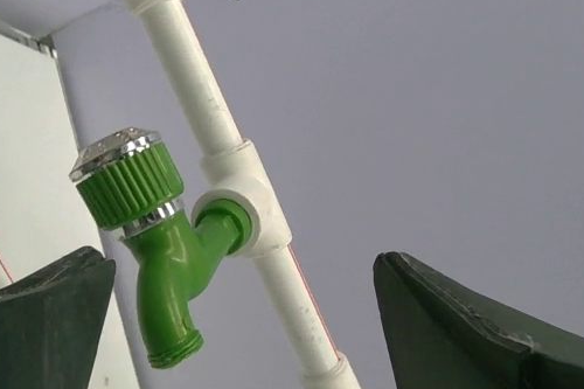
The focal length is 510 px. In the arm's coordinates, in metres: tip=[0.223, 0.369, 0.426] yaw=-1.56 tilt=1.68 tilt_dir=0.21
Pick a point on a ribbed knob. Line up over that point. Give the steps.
Ribbed knob: at (125, 178)
Going straight down, the gripper lands: left of the picture
Offset right in the picture ≈ -0.019 m (measured in the arm's xy plane; from this camera angle, the point appears right of the landing spot)
Offset up in the picture ≈ 0.038 m
Picture right, in the arm's axes = (cos(yaw), sin(yaw)) = (cos(-1.56), sin(-1.56)) = (0.011, -1.000)
Picture up, in the arm's axes = (-sin(yaw), cos(yaw)) = (1.000, 0.011)
Move = offset right * picture right + offset up * picture up = -0.019 * (0.011, -1.000) + 0.038 * (1.000, 0.011) = (0.038, 0.019) m
Target = tip + move = (0.223, 0.369) + (0.038, 0.019) = (0.261, 0.388) m
Length of the move = sqrt(0.038^2 + 0.019^2) = 0.042 m
Lined up before the move (within 0.02 m)? 0.042 >= 0.02, so no
